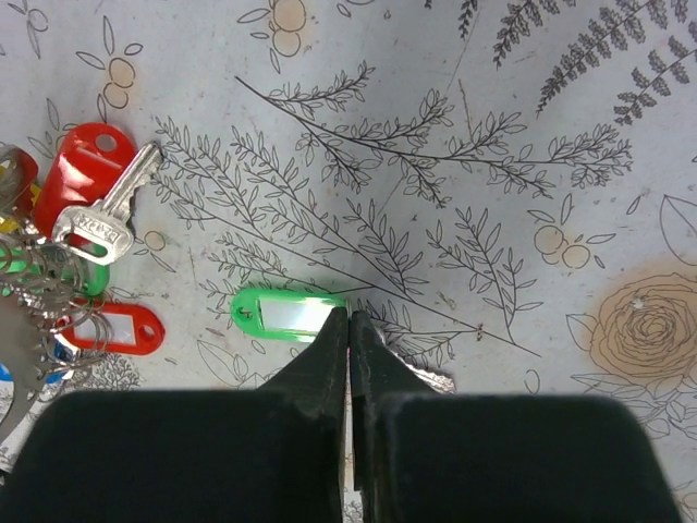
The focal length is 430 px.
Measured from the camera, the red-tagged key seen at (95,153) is 14.4 centimeters away.
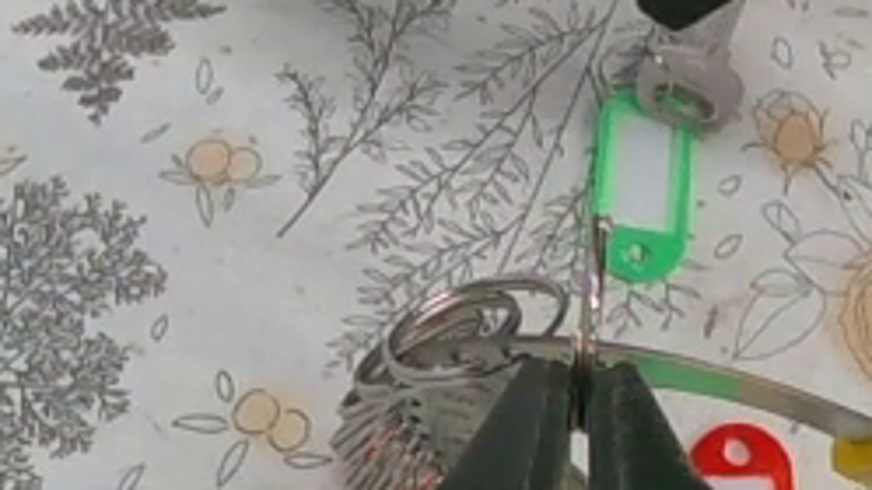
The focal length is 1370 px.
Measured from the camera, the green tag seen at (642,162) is 31.3 centimeters away.
